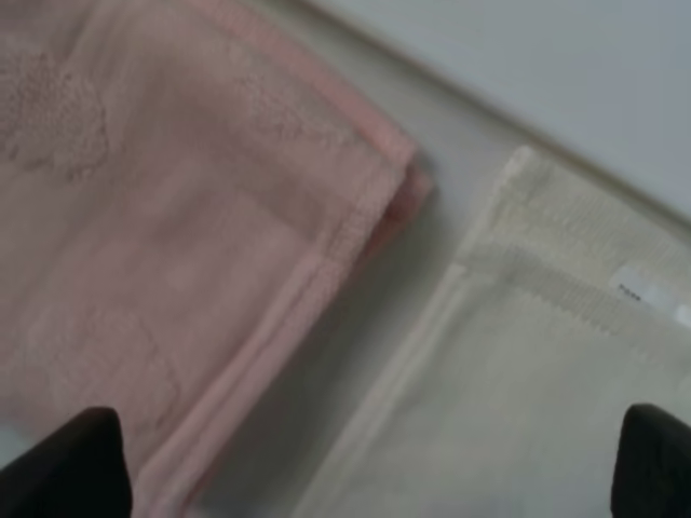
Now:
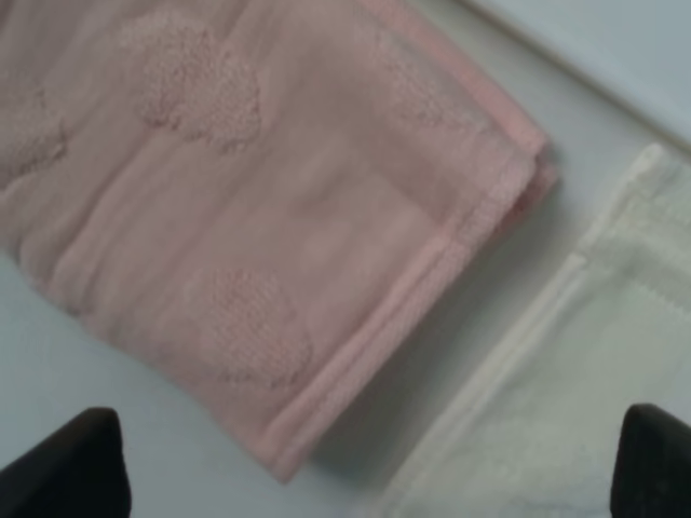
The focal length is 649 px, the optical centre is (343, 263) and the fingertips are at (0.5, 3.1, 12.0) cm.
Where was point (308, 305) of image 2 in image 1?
[172, 339]
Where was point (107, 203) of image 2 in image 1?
out of view
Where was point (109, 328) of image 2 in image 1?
out of view
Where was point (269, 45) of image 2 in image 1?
[114, 66]
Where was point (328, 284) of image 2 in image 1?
[196, 314]
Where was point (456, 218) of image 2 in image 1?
[326, 234]
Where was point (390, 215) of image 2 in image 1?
[257, 236]
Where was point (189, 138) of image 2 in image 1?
[29, 167]
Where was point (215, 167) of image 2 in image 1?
[59, 197]
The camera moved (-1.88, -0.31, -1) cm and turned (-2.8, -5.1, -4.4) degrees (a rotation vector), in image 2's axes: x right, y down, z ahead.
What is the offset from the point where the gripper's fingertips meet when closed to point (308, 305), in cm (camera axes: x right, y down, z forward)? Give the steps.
Match in image 1: (172, 339)
Lens distortion: small
Without the rotation = (172, 339) rotated by (2.8, 5.1, 4.4) degrees = (229, 295)
Disparity in x = 229 - 308 = -79 px
Pixels from centre = 229 - 343 = -114 px
Depth = (focal length * move right - pixels from centre * move ahead) / disparity = (649 * (-1.88) - (-114) * (-1)) / (-79) = (-1220.12 - 114) / (-79) = -1334.12 / (-79) = 16.9 cm
Right of the camera = (x - centre x) * depth / focal length = (308 - 343) * 16.9 / 649 = -0.9 cm
Down from the camera = (y - centre y) * depth / focal length = (305 - 263) * 16.9 / 649 = 1.1 cm
Offset = (right, down, depth) - fingertips = (-0.9, 1.1, 16.9) - (0.5, 3.1, 12.0) = (-1.4, -2.0, 4.9) cm
Would the fingertips close on that exact spot? no
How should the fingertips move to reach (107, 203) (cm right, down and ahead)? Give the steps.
Match in image 1: out of view, so can't triangulate
Depth: about 18.2 cm
Right of the camera = (x - centre x) * depth / focal length = (107 - 343) * 18.2 / 649 = -6.6 cm
Down from the camera = (y - centre y) * depth / focal length = (203 - 263) * 18.2 / 649 = -1.7 cm
Offset = (right, down, depth) - fingertips = (-6.6, -1.7, 18.2) - (0.5, 3.1, 12.0) = (-7.1, -4.8, 6.2) cm
Would the fingertips close on that exact spot? no
